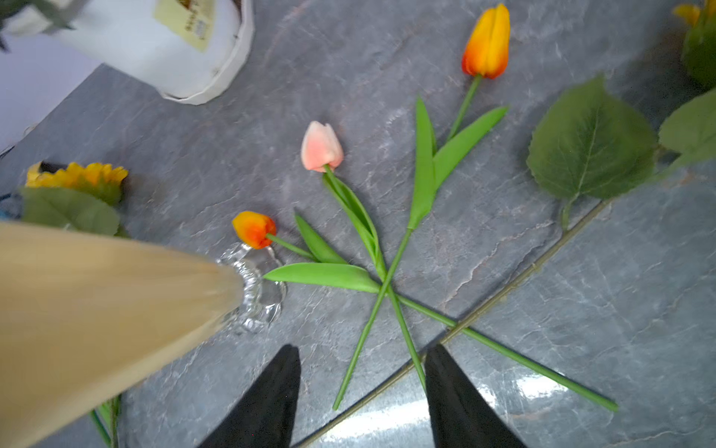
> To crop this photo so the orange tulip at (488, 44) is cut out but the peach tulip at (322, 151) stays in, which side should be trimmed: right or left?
right
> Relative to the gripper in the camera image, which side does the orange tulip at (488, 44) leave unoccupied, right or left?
left
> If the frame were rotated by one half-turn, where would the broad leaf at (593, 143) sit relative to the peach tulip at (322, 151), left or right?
left
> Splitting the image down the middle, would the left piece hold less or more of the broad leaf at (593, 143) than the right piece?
less
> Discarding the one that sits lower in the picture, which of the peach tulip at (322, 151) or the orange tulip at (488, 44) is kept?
the orange tulip
